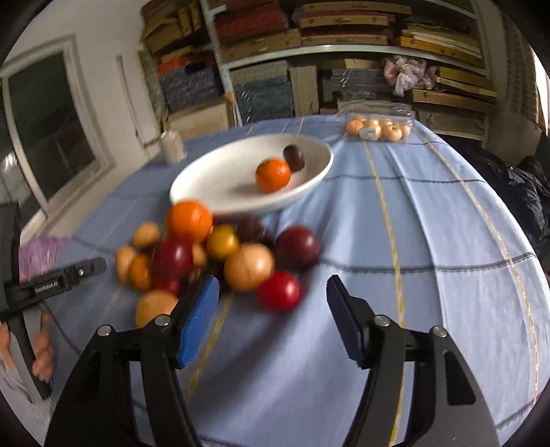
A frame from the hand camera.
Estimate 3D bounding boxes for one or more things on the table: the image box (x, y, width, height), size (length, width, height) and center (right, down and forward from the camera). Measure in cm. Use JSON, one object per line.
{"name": "red round fruit", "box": [256, 271, 45, 40], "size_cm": [3.2, 2.7, 2.4], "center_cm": [0.5, 5.7, 16.0]}

